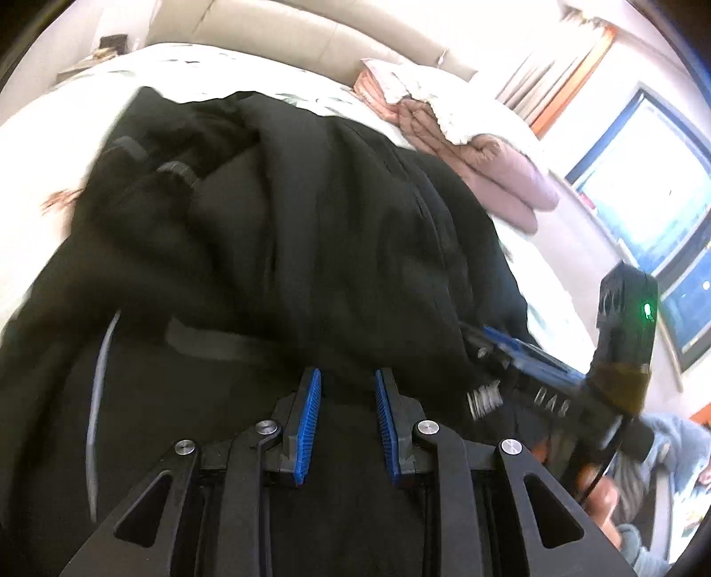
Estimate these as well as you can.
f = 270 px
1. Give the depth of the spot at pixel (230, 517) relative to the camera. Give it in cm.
The estimated depth of the spot at pixel (230, 517) from the camera is 4.2 centimeters.
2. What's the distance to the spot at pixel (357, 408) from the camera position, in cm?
Judging by eye, the spot at pixel (357, 408) is 14.9 centimeters from the camera.
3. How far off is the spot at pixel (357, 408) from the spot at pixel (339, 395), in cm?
distance from the spot at pixel (339, 395) to the spot at pixel (357, 408) is roughly 1.4 centimeters
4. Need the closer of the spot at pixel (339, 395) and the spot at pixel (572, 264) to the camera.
Of the spot at pixel (339, 395) and the spot at pixel (572, 264), the camera is closer to the spot at pixel (339, 395).
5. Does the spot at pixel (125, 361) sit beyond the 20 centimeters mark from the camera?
No
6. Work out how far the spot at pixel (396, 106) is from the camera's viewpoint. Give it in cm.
The z-distance from the camera to the spot at pixel (396, 106) is 87.8 centimeters.
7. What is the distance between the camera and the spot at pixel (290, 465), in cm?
Seen from the camera, the spot at pixel (290, 465) lies at a depth of 6.4 centimeters.
